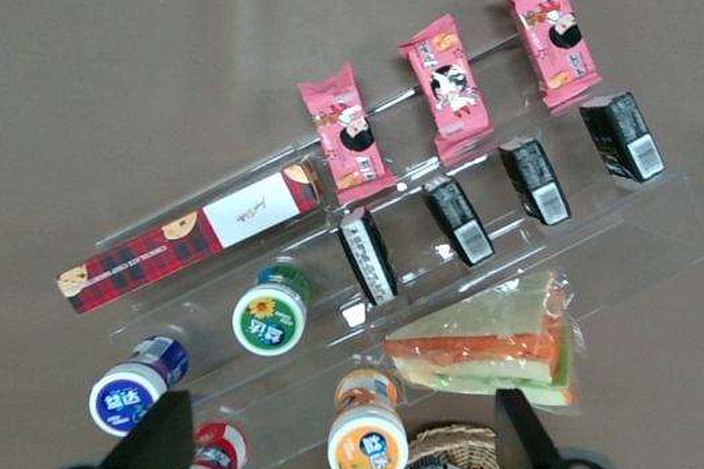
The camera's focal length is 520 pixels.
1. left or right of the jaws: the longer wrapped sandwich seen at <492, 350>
Right.
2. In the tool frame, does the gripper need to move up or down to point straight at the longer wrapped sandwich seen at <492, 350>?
Down.
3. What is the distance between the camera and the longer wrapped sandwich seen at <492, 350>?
About 34.8 cm.
